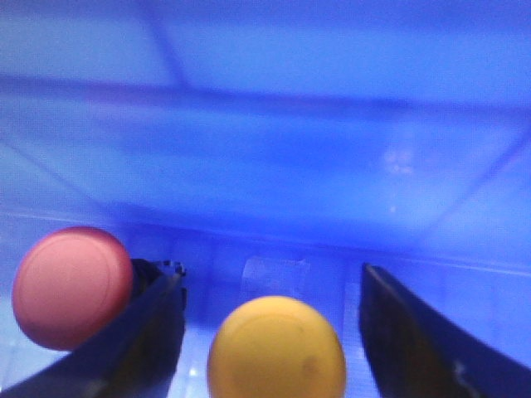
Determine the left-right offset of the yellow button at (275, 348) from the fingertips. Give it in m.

Right: 0.001m.

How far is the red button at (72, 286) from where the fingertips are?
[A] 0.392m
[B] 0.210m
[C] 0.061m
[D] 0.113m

C

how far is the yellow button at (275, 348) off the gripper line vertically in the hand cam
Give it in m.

Down: 0.007m.

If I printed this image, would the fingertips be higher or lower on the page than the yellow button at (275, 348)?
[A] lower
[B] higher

B

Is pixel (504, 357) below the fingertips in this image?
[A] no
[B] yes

B

